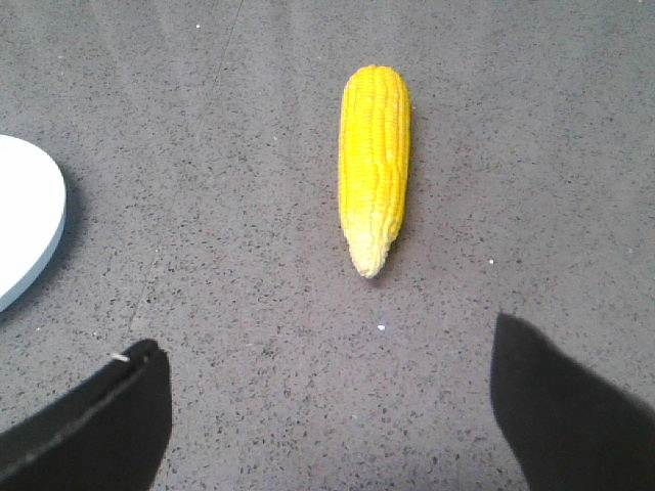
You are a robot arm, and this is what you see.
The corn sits 35.3 cm from the camera.
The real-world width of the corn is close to 4.4 cm.
